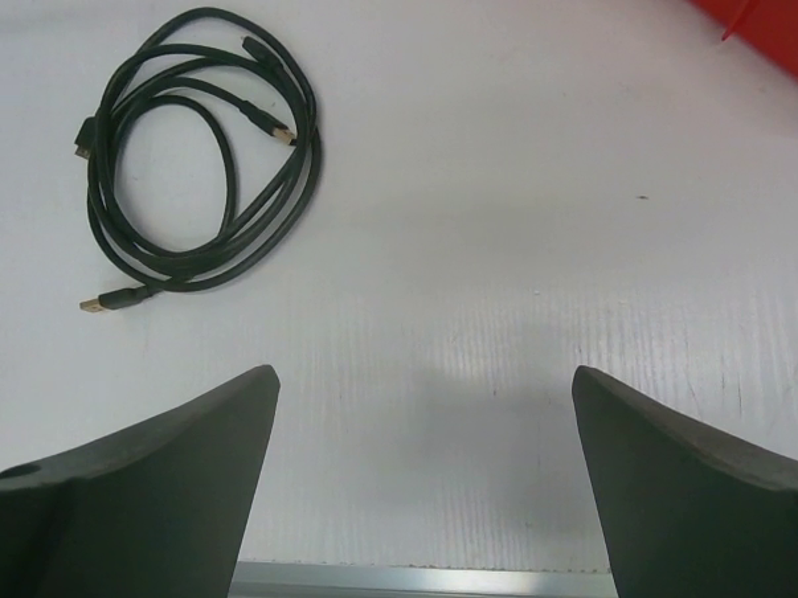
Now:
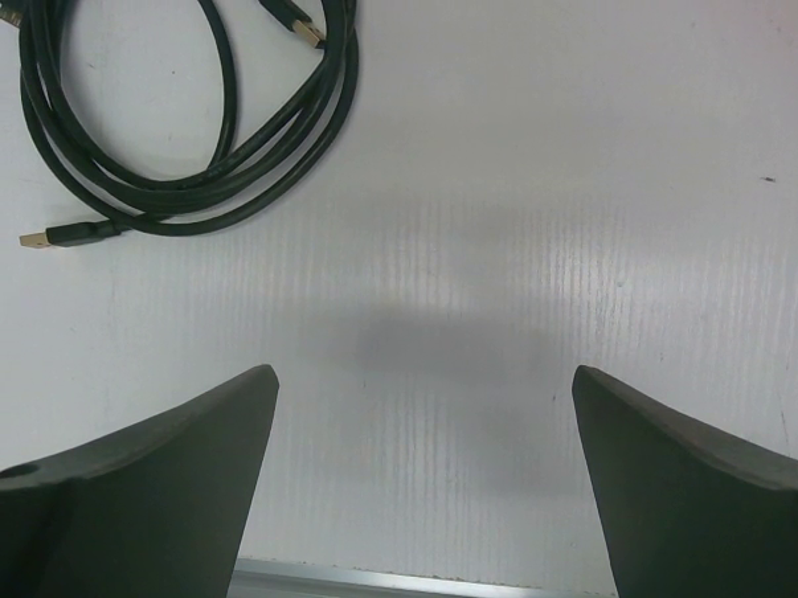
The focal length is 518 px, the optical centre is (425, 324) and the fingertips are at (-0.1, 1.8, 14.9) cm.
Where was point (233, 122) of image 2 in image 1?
[233, 205]
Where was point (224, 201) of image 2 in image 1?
[228, 262]
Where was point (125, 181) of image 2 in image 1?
[155, 254]
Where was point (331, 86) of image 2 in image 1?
[300, 168]
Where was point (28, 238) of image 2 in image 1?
[86, 304]
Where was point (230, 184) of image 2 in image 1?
[230, 246]
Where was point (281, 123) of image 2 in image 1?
[265, 199]
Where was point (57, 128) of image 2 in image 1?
[110, 222]
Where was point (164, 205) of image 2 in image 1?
[184, 268]
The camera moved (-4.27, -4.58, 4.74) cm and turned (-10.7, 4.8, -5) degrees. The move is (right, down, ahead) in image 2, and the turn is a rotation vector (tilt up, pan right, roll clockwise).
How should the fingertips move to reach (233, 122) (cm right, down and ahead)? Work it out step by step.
Same point in image 1: (233, 205)
Lens distortion: small
Corrected for the turn = (233, 205) rotated by (10.7, -4.8, 5) degrees = (184, 70)
Disparity in y = 70 − 122 = -52 px
Pixels from centre = 70 − 324 = -254 px
Depth = (focal length × move down − pixels from centre × move ahead) ÷ disparity = (518 × (-4.58) − (-254) × 4.74) ÷ (-52) = (-2372.44 − (-1203.96)) ÷ (-52) = -1168.48 ÷ (-52) = 22.5 cm
Right of the camera = (x − centre x) × depth ÷ focal length = (233 − 425) × 22.5 ÷ 518 = -8.3 cm
Down from the camera = (y − centre y) × depth ÷ focal length = (122 − 324) × 22.5 ÷ 518 = -8.8 cm
Offset = (right, down, depth) − fingertips = (-8.3, -8.8, 22.5) − (-0.1, 1.8, 14.9) = (-8.2, -10.6, 7.6) cm
Between the fingers? no
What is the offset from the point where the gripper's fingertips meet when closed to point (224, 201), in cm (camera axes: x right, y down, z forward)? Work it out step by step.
Same point in image 1: (228, 262)
Lens distortion: small
Corrected for the turn = (228, 262) rotated by (10.7, -4.8, 5) degrees = (177, 135)
Disparity in y = 135 − 201 = -66 px
Pixels from centre = 135 − 324 = -189 px
Depth = (focal length × move down − pixels from centre × move ahead) ÷ disparity = (518 × (-4.58) − (-189) × 4.74) ÷ (-66) = (-2372.44 − (-895.86)) ÷ (-66) = -1476.58 ÷ (-66) = 22.4 cm
Right of the camera = (x − centre x) × depth ÷ focal length = (224 − 425) × 22.4 ÷ 518 = -8.7 cm
Down from the camera = (y − centre y) × depth ÷ focal length = (201 − 324) × 22.4 ÷ 518 = -5.3 cm
Offset = (right, down, depth) − fingertips = (-8.7, -5.3, 22.4) − (-0.1, 1.8, 14.9) = (-8.6, -7.1, 7.5) cm
Between the fingers? no
